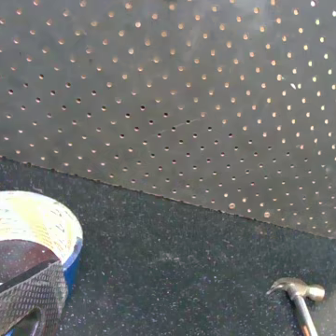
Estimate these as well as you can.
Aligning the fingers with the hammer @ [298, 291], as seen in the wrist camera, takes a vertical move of 18.0 centimeters down.
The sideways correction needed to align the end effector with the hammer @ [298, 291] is 9.2 centimeters right.
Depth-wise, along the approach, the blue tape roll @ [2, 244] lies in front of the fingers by 11.4 centimeters.
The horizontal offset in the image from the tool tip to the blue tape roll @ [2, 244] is 16.9 centimeters left.
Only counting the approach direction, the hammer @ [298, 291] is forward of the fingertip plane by 14.2 centimeters.
